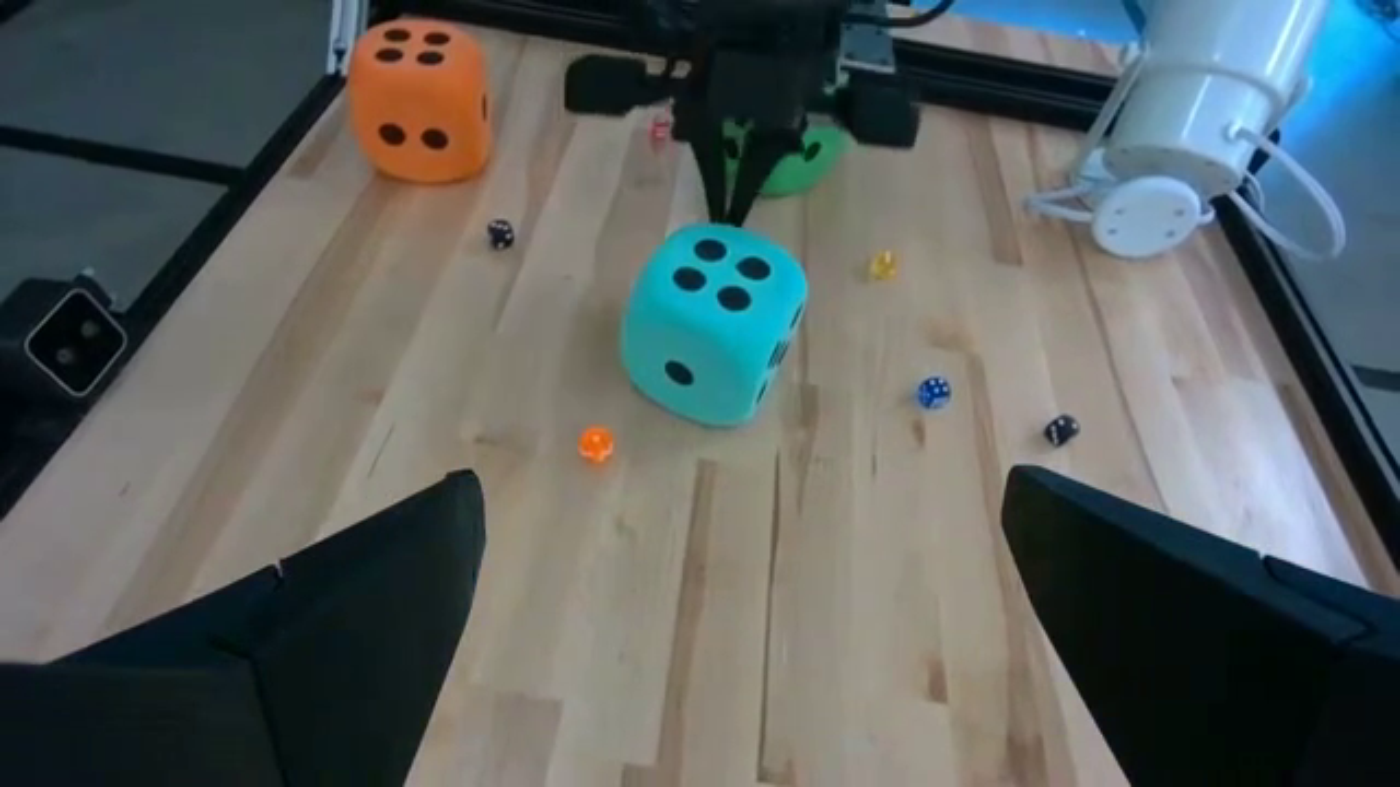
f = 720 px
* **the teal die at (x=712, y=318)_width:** 8.2 cm
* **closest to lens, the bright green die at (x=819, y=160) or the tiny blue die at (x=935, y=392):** The tiny blue die
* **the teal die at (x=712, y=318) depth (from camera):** 34.8 cm
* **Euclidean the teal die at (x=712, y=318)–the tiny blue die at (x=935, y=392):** 16.0 cm
